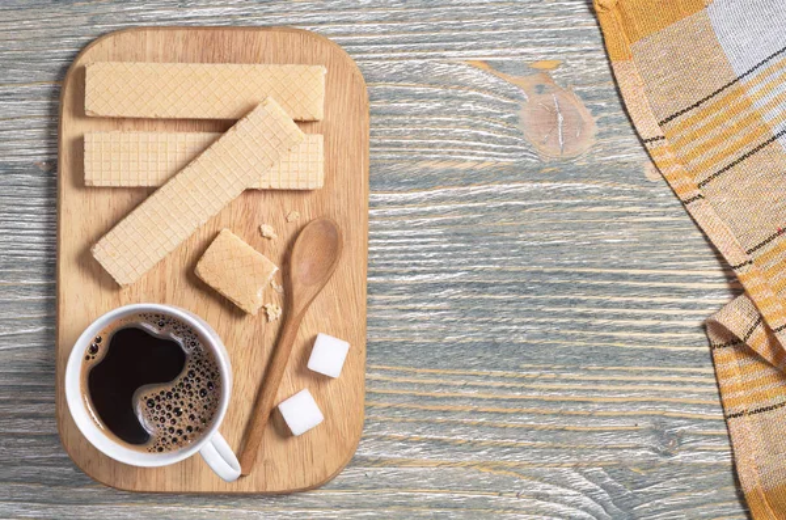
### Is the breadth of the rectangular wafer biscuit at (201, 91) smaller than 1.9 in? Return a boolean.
true

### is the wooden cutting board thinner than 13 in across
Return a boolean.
true

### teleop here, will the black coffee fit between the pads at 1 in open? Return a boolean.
false

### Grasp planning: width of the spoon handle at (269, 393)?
0.3 in

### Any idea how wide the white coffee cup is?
3.0 in

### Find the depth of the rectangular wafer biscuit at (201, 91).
23.0 in

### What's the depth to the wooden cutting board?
23.3 in

